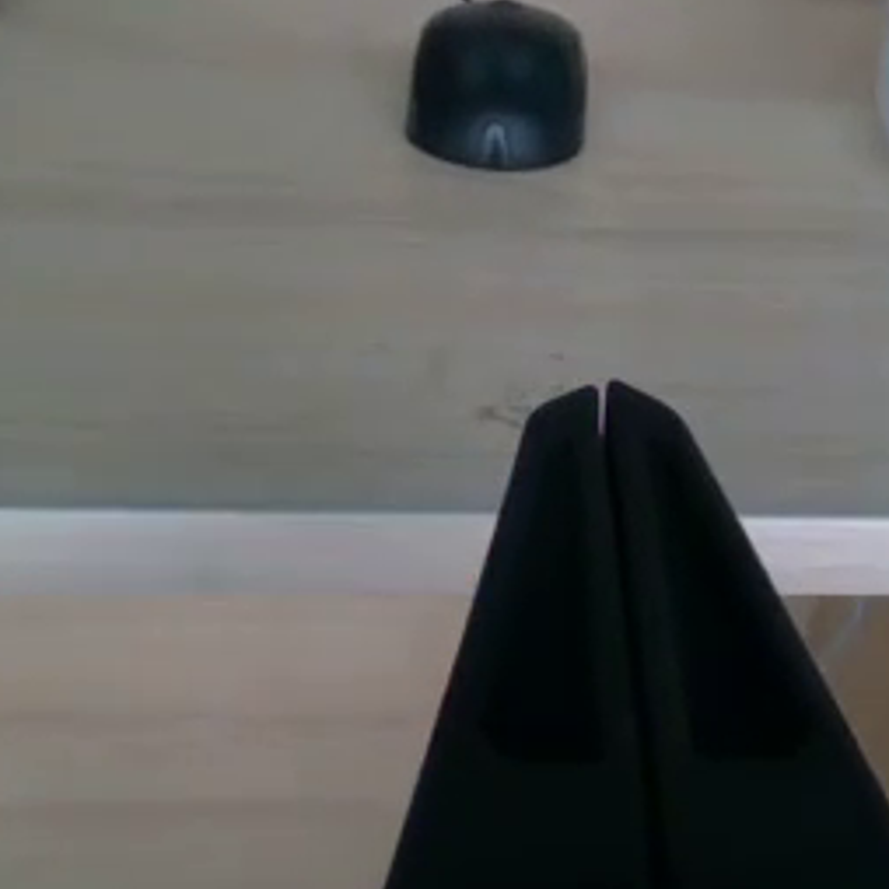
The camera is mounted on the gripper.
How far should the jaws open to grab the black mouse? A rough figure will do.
2 in

